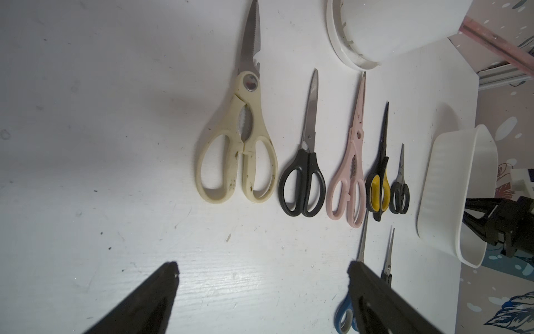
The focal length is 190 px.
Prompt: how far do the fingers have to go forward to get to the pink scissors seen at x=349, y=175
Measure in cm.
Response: about 17.0 centimetres

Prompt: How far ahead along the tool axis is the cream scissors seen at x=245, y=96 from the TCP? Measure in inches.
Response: about 4.9 inches

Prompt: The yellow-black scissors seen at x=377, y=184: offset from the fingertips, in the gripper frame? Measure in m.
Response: 0.175 metres right; 0.070 metres down; 0.182 metres forward

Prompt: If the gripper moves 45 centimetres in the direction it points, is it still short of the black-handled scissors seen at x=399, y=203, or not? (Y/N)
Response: N

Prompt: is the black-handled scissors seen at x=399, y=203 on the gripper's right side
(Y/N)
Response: Y

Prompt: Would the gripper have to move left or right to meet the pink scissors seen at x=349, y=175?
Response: right

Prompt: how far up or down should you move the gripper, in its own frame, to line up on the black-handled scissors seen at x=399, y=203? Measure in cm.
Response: 11.9 centimetres down

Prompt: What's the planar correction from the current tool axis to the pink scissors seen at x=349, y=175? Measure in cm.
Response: 12.2 centimetres right; 4.8 centimetres down

